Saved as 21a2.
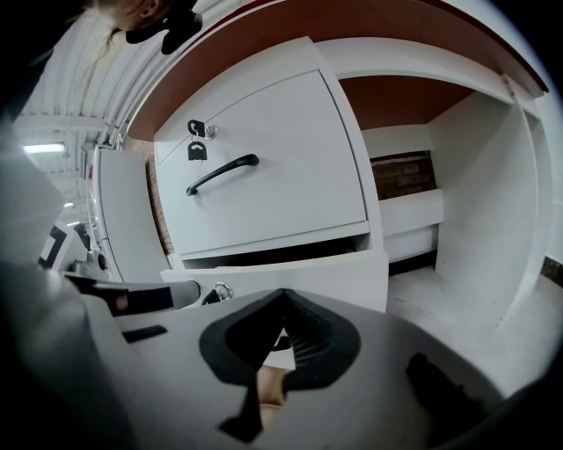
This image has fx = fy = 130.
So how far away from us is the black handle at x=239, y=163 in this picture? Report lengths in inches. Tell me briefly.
The camera is 4.8 inches from the black handle at x=239, y=163.
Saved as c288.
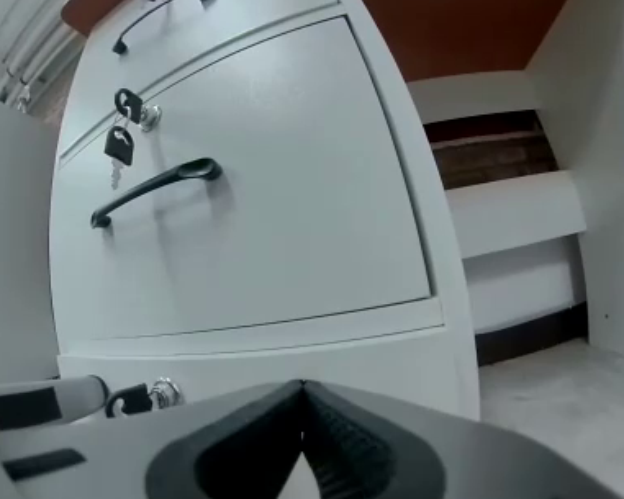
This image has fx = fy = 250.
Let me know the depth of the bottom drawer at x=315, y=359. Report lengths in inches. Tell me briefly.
Maybe 4.4 inches.
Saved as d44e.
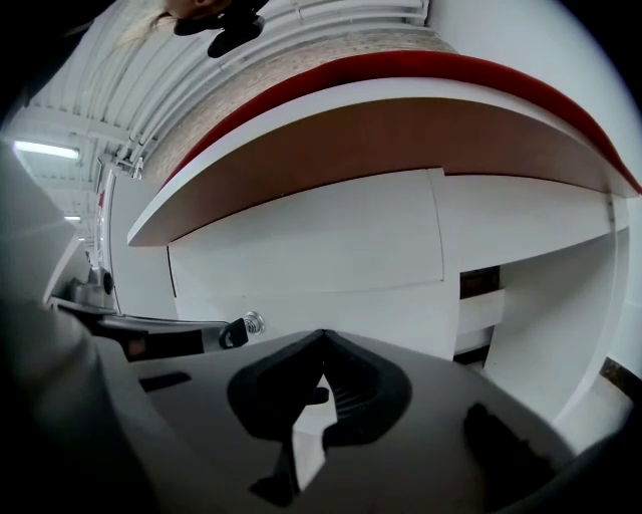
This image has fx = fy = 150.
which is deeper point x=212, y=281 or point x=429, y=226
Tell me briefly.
Point x=212, y=281, I'd say.
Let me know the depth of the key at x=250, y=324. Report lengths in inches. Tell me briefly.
Close to 4.9 inches.
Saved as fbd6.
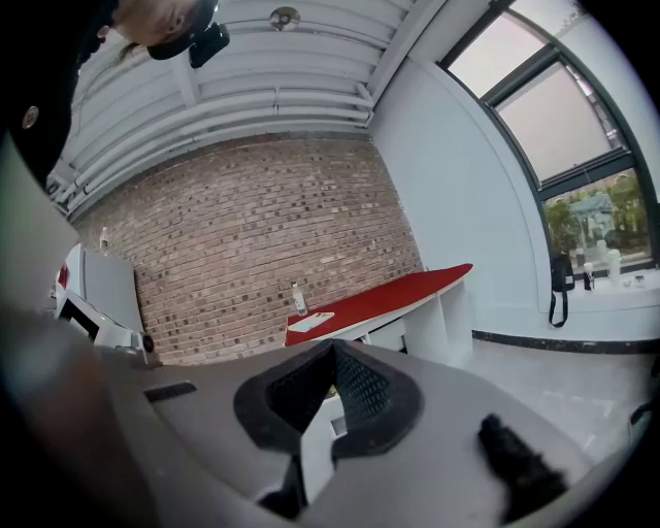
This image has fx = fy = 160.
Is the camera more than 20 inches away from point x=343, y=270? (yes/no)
Yes
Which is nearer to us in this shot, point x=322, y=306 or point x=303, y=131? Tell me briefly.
Point x=322, y=306, by the look of it.
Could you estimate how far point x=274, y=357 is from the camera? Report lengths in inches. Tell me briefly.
Looks like 2.9 inches.
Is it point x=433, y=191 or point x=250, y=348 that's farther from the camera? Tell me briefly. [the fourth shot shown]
point x=433, y=191
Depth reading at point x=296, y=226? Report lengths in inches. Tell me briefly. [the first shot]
It's about 5.3 inches away.
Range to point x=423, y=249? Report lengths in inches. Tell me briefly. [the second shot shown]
4.2 inches or so.
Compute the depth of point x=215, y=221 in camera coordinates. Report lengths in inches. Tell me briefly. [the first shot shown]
6.4 inches from the camera.
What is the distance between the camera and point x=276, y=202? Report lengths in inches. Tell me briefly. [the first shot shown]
Maybe 5.4 inches.
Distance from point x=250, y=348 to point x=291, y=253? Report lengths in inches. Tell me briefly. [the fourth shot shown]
31.7 inches or so.
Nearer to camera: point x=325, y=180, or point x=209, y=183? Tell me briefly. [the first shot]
Point x=325, y=180 is closer.
